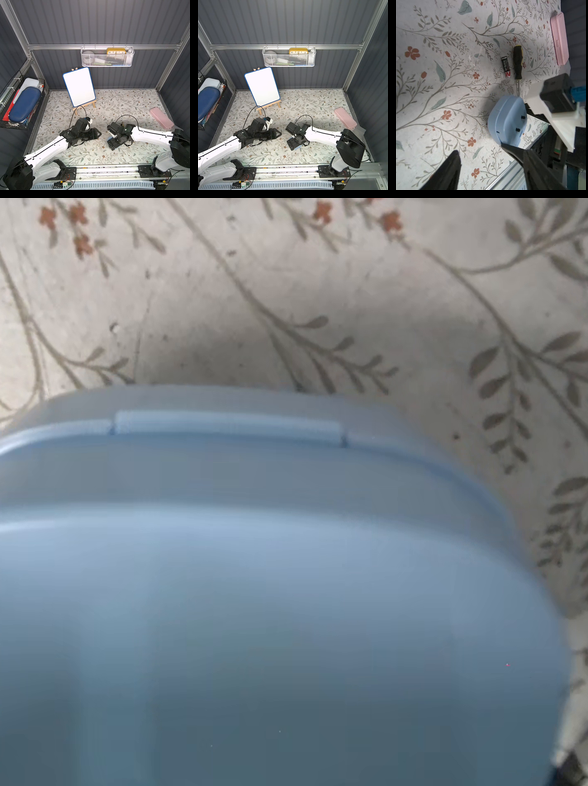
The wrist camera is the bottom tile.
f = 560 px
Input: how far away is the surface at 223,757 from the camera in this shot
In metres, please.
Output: 0.074 metres
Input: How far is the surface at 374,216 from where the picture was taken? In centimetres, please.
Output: 10.7 centimetres
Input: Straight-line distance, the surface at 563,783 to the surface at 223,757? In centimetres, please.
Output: 4.8 centimetres
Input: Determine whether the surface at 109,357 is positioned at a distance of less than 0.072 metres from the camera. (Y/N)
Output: N
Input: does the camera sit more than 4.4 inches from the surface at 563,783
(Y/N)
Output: N
